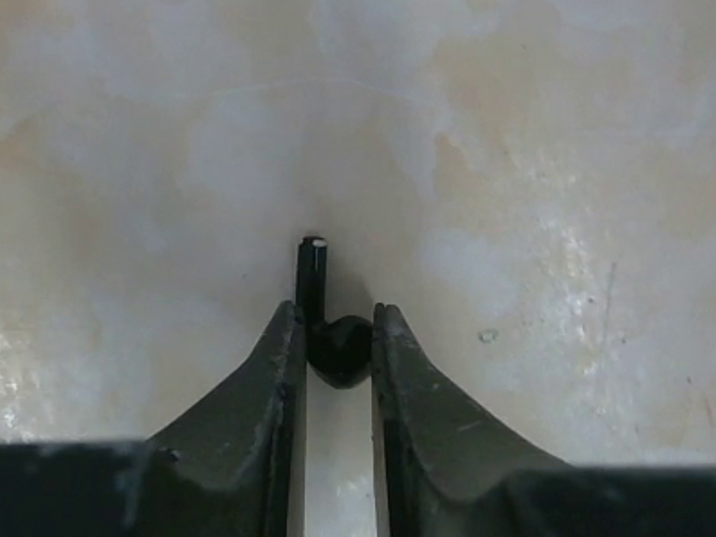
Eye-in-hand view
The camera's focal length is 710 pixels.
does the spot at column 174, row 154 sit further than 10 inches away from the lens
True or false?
false
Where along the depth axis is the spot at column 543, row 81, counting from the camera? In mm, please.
150 millimetres
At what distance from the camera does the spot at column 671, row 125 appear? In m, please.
0.155 metres
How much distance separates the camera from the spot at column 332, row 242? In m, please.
0.151 metres
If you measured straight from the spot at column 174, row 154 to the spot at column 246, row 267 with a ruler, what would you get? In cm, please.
2.8 centimetres
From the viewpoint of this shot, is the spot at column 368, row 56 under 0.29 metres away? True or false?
true
